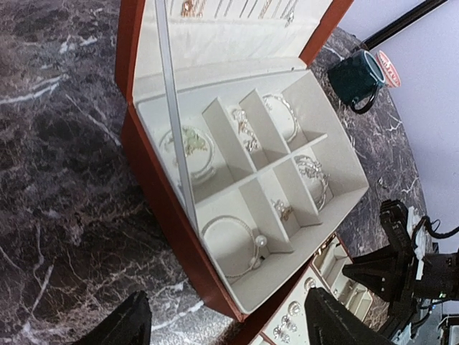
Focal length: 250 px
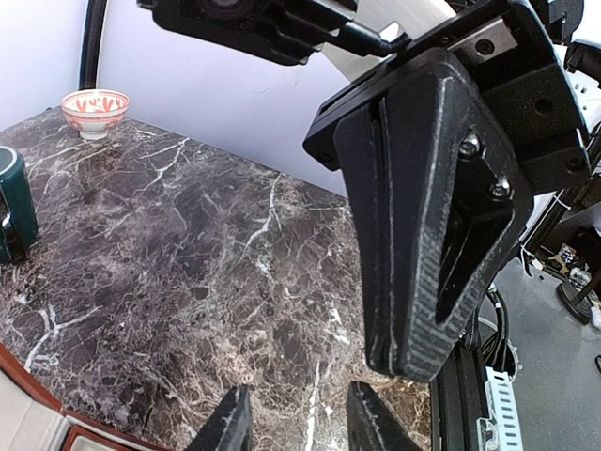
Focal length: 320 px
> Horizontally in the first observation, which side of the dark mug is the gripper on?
Left
